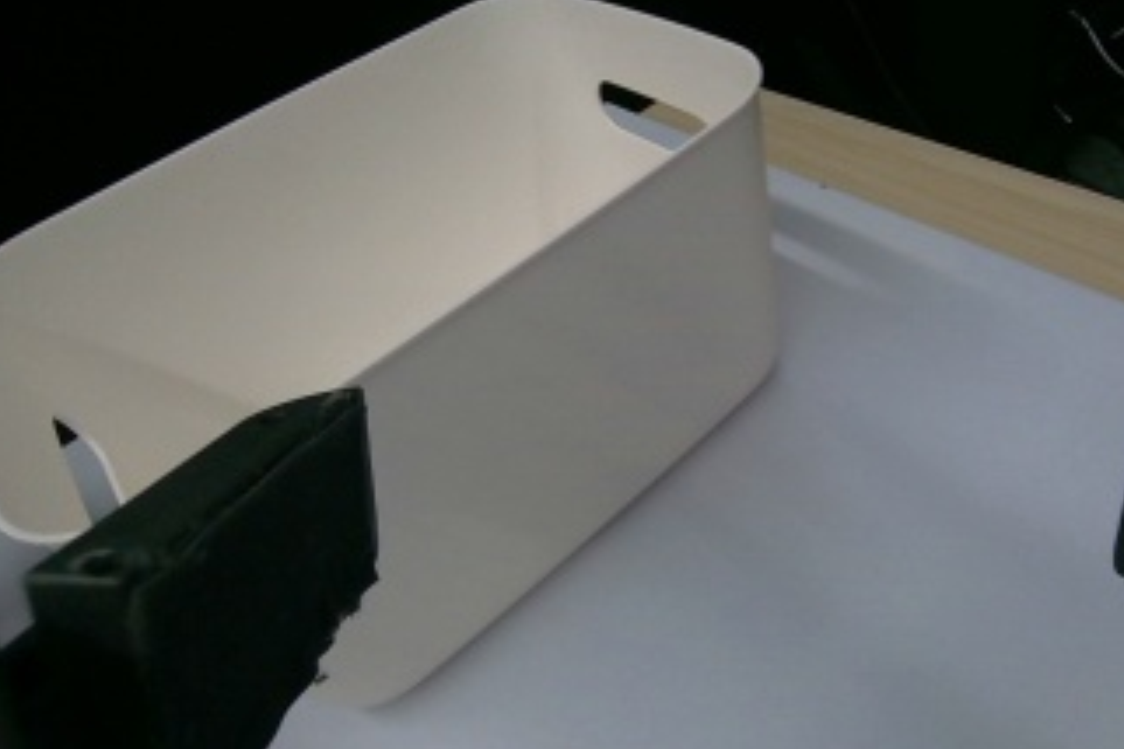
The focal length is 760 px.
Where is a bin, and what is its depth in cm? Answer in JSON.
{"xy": [505, 288], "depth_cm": 21.2}
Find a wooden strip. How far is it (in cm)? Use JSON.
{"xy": [1122, 260], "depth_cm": 39.1}
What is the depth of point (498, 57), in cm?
36.6
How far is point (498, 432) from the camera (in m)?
0.239
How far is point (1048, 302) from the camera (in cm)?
35.4
